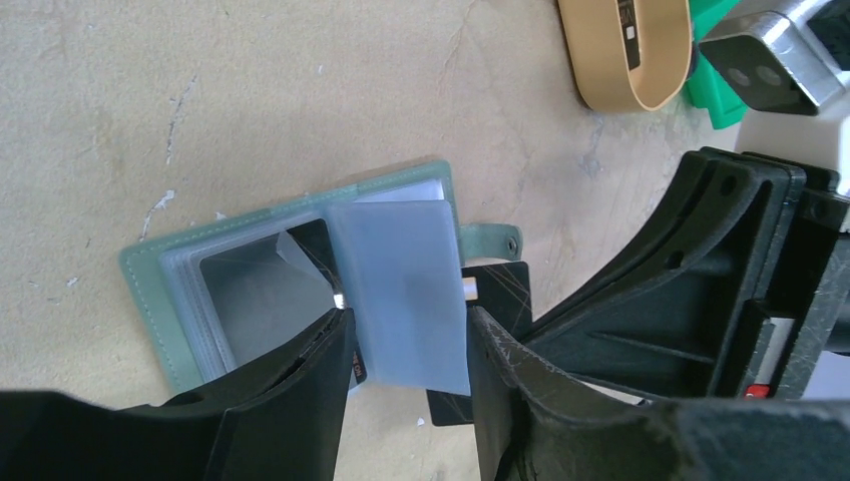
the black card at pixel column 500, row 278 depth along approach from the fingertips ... 3.3 cm.
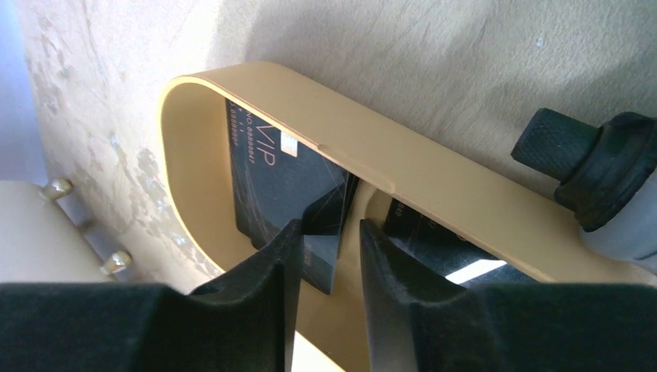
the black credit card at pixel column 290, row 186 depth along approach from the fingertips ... 1.1 cm.
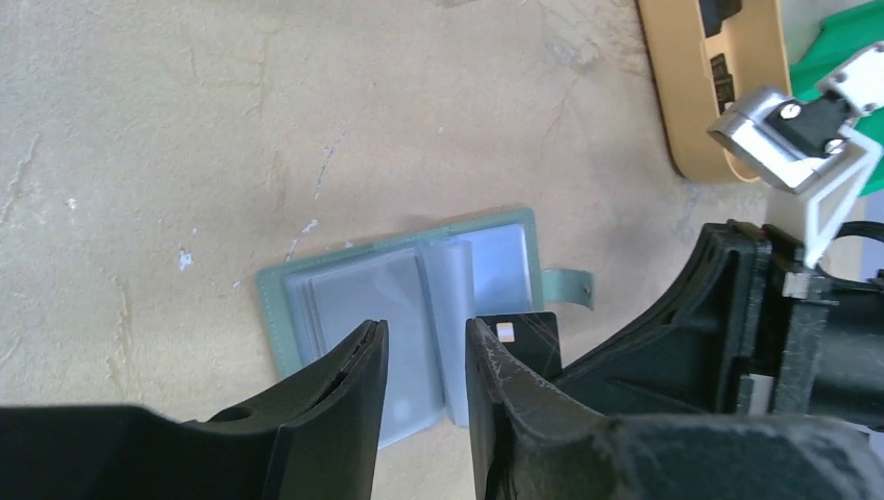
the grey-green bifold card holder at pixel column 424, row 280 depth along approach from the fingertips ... 6.1 cm.
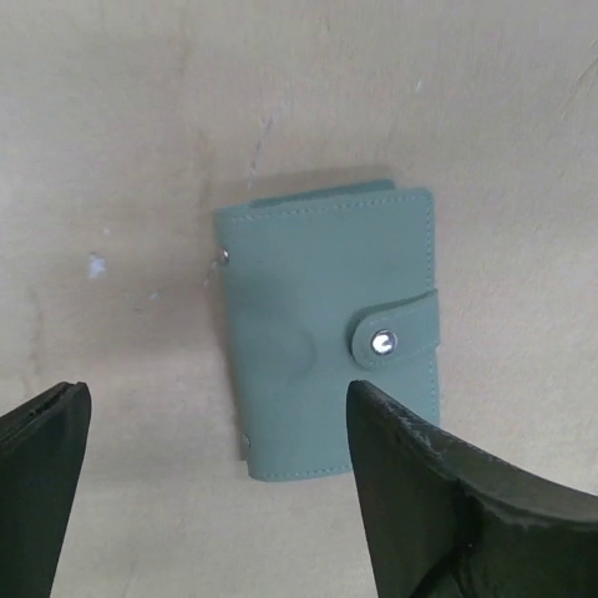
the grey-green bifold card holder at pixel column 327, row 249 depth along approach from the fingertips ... 5.8 cm.
